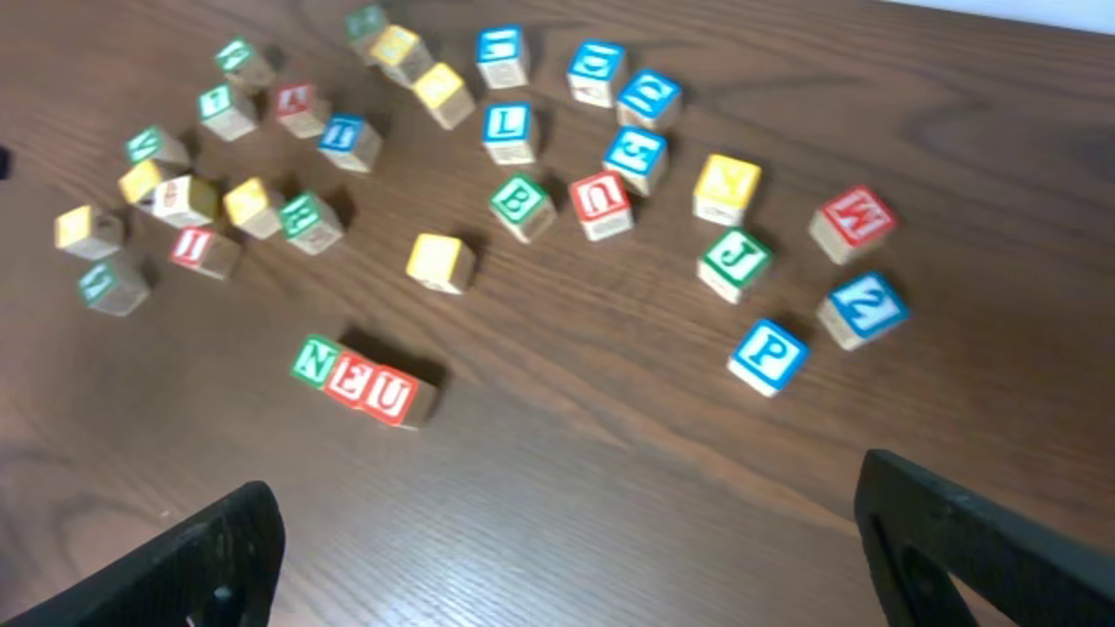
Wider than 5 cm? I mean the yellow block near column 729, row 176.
nope
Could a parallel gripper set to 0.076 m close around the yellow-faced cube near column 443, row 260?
yep
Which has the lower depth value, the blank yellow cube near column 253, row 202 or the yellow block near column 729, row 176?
yellow block
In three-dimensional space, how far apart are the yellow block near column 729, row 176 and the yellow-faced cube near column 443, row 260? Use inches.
7.4
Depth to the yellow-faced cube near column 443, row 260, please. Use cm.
37.2
